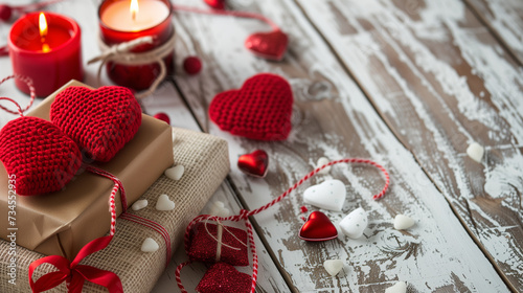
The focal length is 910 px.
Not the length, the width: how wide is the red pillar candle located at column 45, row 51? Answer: Close to 6.2 cm.
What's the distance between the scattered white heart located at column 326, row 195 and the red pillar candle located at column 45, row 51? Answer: Straight line: 27.3 cm.
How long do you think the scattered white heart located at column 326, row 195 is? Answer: Estimated 3.5 cm.
